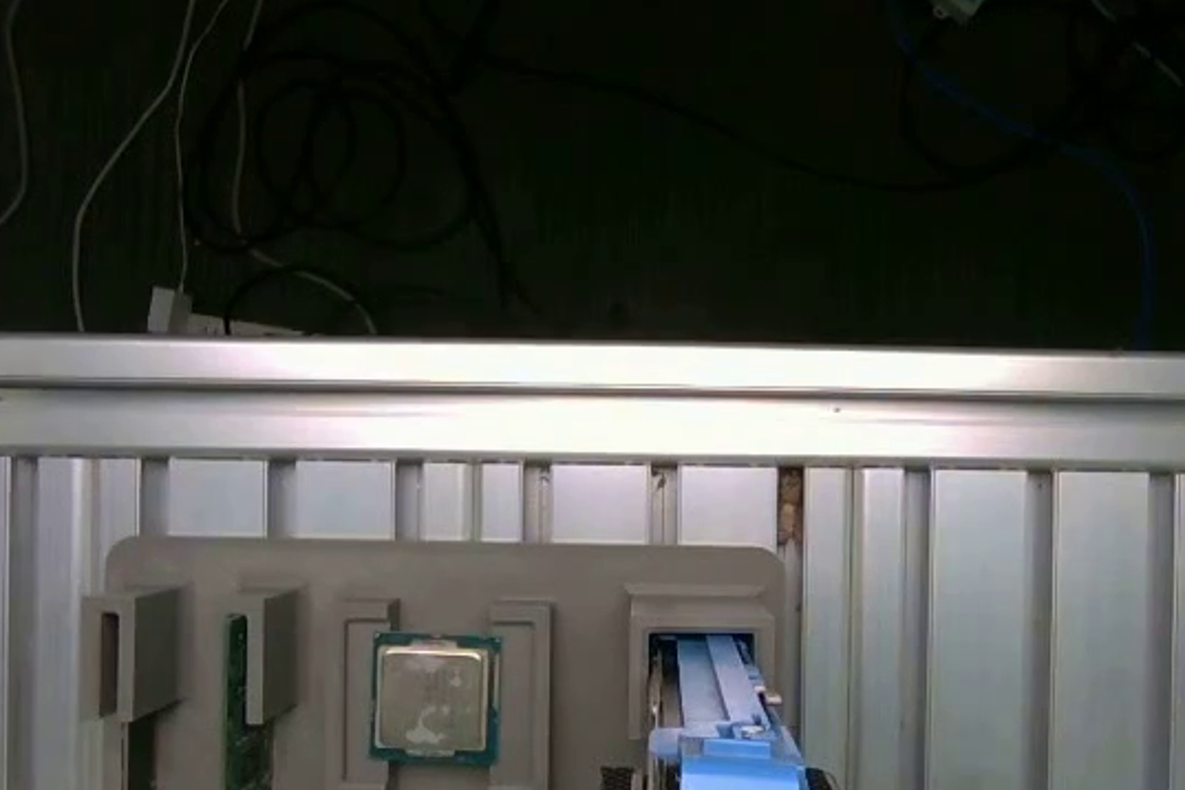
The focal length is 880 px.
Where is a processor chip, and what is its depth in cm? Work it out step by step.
Position in the image: (435, 682)
Edges: (432, 759), (436, 636)
Size in pixels = √((436 − 432)² + (759 − 636)²) = 123 px
Real size ≈ 3.6 cm
Distance from the camera = focal length × real size ÷ size in pixels = 880 × 3.6 ÷ 123 = 25.8 cm
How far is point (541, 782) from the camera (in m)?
0.26
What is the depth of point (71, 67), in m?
1.10
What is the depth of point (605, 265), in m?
1.10
